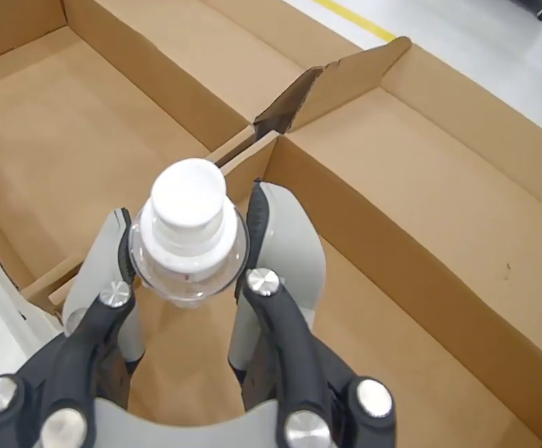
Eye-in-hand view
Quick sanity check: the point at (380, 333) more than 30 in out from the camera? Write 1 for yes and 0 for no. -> 0
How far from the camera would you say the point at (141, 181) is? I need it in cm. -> ~28.9 cm
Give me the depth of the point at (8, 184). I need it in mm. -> ~254 mm
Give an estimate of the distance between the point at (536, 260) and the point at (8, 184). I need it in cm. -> ~46.3 cm
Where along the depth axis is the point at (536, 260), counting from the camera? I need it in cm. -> ~30.2 cm
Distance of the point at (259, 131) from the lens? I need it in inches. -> ~10.6 in
